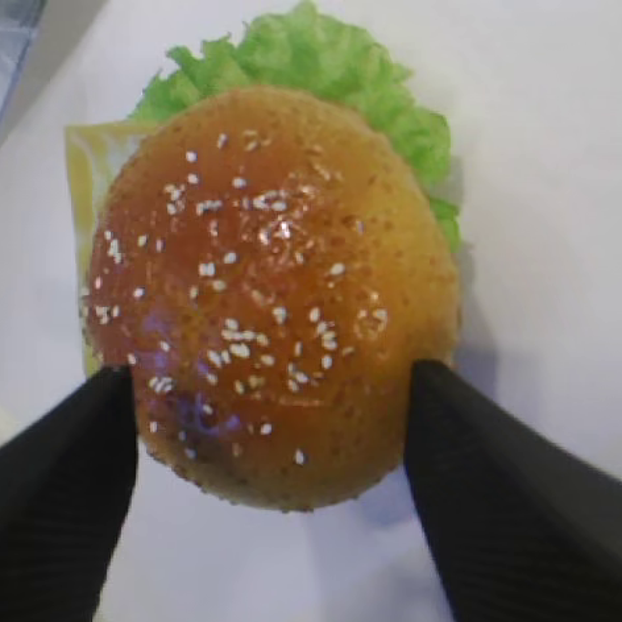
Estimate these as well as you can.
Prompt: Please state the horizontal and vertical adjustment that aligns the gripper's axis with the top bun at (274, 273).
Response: Right by 1 mm, up by 30 mm.

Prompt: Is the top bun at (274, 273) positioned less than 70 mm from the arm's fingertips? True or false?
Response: True.

